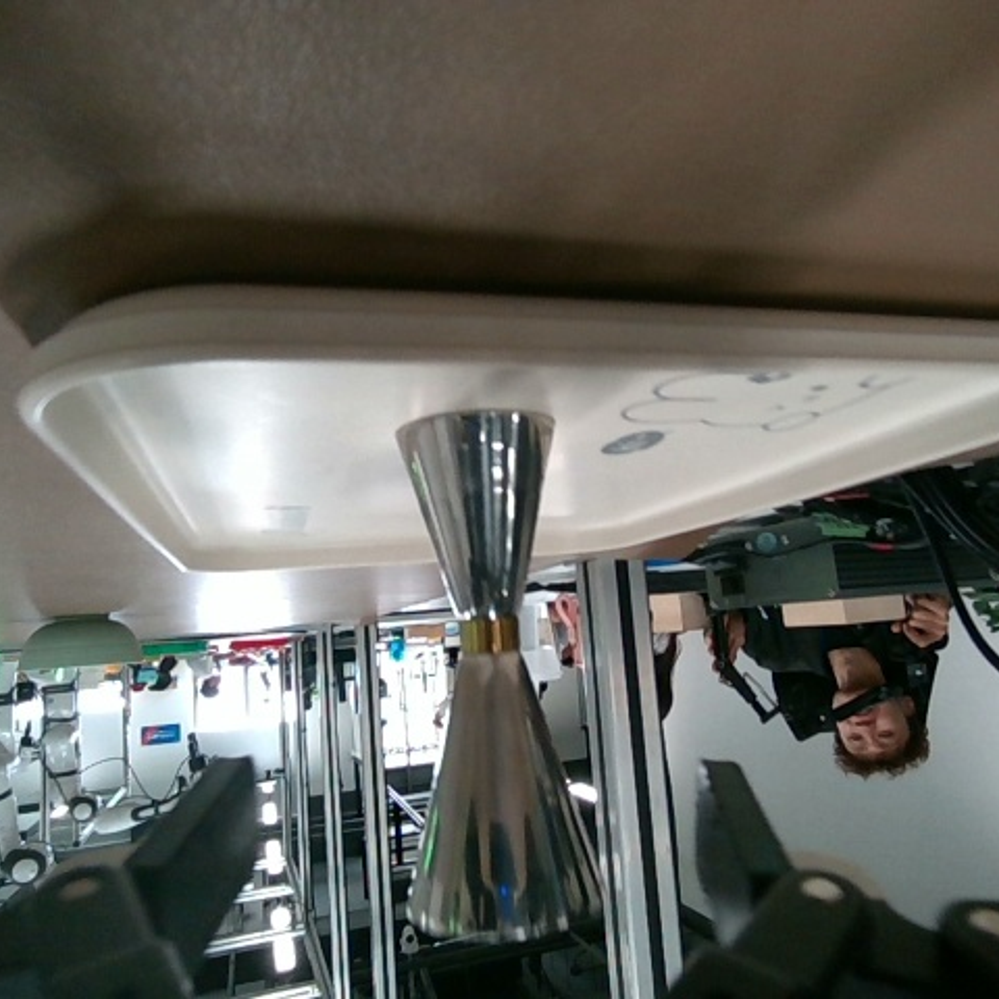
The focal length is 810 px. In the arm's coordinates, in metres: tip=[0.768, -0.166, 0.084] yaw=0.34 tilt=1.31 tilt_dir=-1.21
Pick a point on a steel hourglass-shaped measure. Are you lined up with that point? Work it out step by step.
Steel hourglass-shaped measure: pixel (481, 685)
Spot straight below the gripper: (439, 396)
Error right in the image ≈ 0.001 m
Error up in the image ≈ -0.027 m
Image right, in the arm's axes = (cos(yaw), sin(yaw)) = (cos(0.34), sin(0.34)) = (0.943, 0.333)
Image up, in the arm's axes = (-sin(yaw), cos(yaw)) = (-0.333, 0.943)
Move = error right × image right + error up × image up = 0.001 × (0.943, 0.333) + (-0.027) × (-0.333, 0.943) = (0.010, -0.025) m
Target = tip + move = (0.768, -0.166) + (0.010, -0.025) = (0.778, -0.191) m
Distance to move = √(0.010² + (-0.025)²) = 0.027 m
Lined up (within 0.02 m)? 0.027 ≥ 0.02, so no
